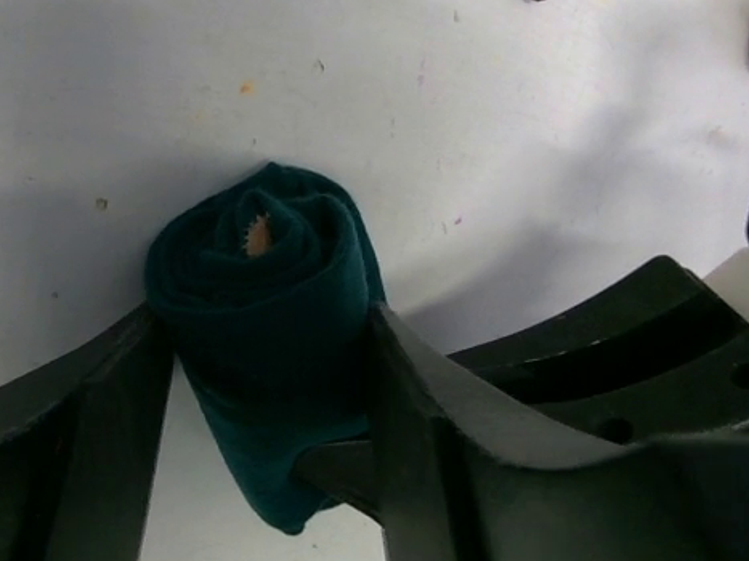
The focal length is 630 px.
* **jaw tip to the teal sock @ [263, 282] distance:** 0.018 m.
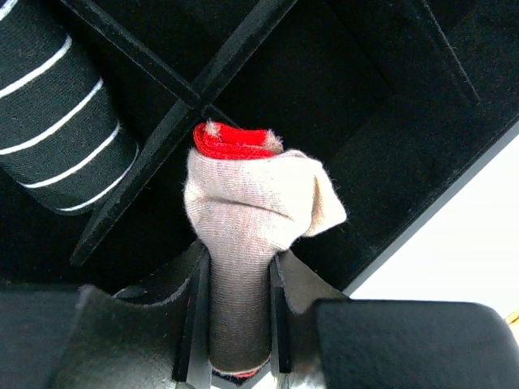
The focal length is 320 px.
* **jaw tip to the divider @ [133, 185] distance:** 0.057 m.
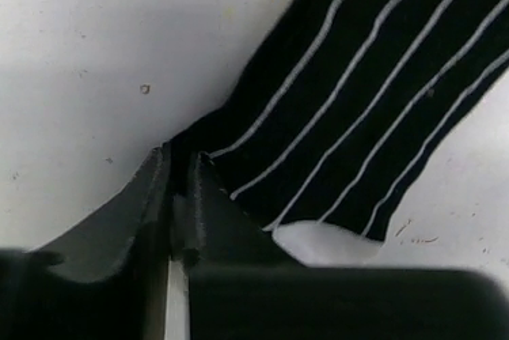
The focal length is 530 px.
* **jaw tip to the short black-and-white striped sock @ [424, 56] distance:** 0.078 m.
